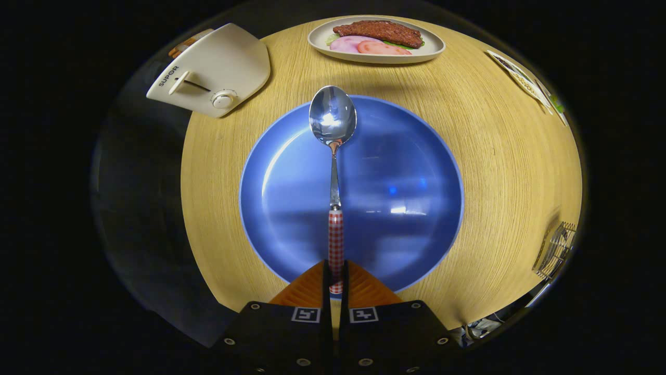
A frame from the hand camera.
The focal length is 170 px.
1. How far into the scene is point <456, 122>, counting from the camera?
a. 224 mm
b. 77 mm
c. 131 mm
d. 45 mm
c
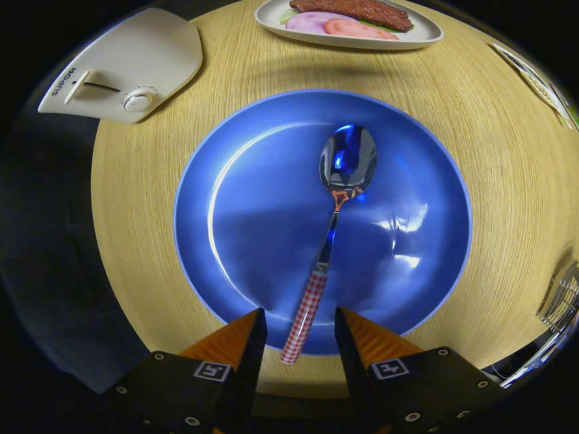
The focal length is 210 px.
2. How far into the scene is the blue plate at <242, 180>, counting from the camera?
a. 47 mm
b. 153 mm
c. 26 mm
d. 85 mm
b
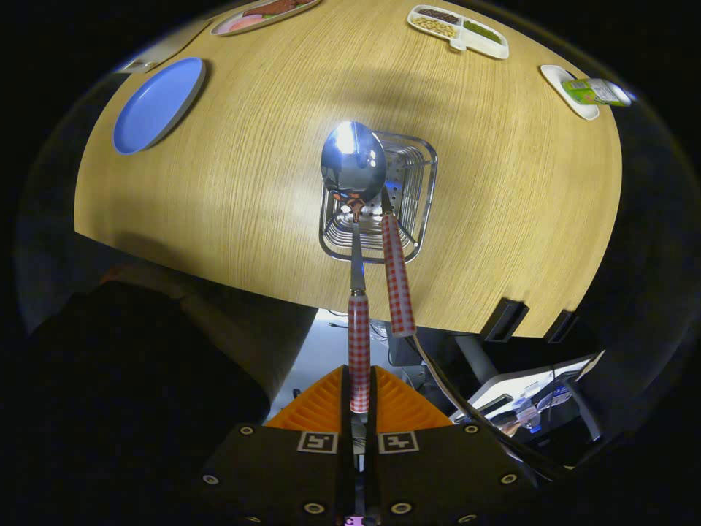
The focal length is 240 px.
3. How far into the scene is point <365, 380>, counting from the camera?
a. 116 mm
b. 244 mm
a
